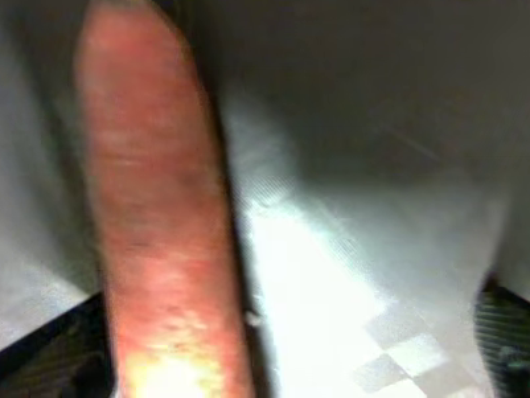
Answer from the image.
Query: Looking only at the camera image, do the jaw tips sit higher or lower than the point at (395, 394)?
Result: higher
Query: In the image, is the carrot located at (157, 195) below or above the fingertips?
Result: above
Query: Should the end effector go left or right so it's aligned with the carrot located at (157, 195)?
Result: left
